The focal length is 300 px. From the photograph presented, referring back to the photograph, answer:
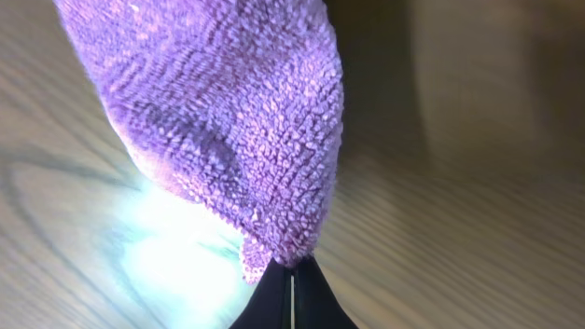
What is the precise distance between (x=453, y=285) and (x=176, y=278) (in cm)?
16.1

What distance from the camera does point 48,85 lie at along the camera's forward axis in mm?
192

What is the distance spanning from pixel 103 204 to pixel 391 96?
0.616 ft

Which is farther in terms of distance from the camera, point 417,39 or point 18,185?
point 18,185

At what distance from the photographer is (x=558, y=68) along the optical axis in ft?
0.488

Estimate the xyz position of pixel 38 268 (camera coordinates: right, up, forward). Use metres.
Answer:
(-0.174, -0.072, 0.203)

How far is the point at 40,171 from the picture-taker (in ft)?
0.649

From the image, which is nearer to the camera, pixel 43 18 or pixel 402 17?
pixel 402 17

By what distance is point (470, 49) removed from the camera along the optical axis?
6.06 inches

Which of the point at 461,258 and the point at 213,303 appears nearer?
the point at 461,258

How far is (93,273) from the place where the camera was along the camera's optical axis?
197mm

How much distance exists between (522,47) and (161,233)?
224 mm

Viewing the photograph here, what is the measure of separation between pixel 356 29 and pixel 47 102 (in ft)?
0.657

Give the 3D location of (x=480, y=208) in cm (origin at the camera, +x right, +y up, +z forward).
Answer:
(9.8, -2.3, 15.8)

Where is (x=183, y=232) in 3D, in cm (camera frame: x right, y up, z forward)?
(-6.7, -4.2, 18.5)

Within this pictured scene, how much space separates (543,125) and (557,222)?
49 mm

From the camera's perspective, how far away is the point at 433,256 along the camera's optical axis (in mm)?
163

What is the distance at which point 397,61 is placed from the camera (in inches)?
6.28

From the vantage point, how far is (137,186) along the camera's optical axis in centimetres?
18.7

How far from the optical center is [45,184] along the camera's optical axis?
0.649 feet

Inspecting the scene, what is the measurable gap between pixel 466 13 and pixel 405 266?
0.445 ft
